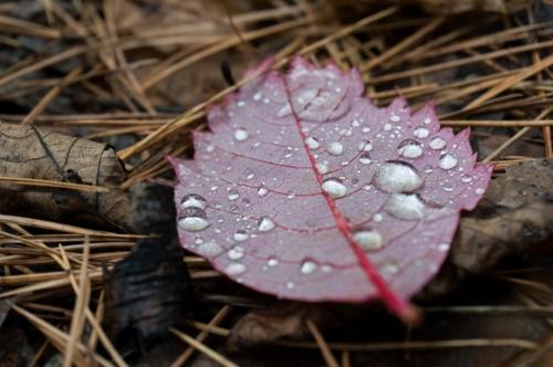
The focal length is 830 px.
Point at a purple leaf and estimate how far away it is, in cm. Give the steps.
Position in the image: (324, 189)
Edge pixels: (178, 176), (475, 202)
Apparent span = √((475 − 178)² + (202 − 176)²) = 298 px
Actual span ≈ 4.8 cm
Depth = focal length × actual span / apparent span = 830 × 4.8 / 298 = 13.4 cm
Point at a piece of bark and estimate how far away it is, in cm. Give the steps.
Position in the image: (148, 276)
Edge pixels: (137, 349), (162, 186)
Apparent span = √((162 − 137)² + (349 − 186)²) = 165 px
Actual span ≈ 2.6 cm
Depth = focal length × actual span / apparent span = 830 × 2.6 / 165 = 13.1 cm
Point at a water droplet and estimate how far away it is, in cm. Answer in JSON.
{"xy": [397, 177], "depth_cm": 13.4}
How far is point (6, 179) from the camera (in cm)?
14.8
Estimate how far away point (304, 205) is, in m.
0.133
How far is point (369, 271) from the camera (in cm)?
11.5
